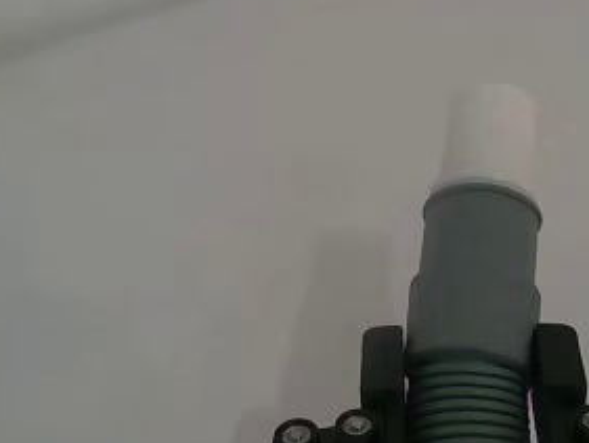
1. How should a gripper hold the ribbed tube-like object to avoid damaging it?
Grip gently, without crushing it.
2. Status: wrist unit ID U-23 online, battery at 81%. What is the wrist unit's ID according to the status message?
The wrist unit's ID is U-23.
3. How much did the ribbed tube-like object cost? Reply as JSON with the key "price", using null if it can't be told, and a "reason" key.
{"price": null, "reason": "The photo does not show what the object cost."}
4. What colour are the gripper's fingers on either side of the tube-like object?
The gripper's fingers are black.
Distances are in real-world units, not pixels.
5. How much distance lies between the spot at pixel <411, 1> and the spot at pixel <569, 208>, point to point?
0.111 m
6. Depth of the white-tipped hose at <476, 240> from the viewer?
0.163 m
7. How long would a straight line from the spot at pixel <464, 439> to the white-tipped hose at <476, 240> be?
0.040 m
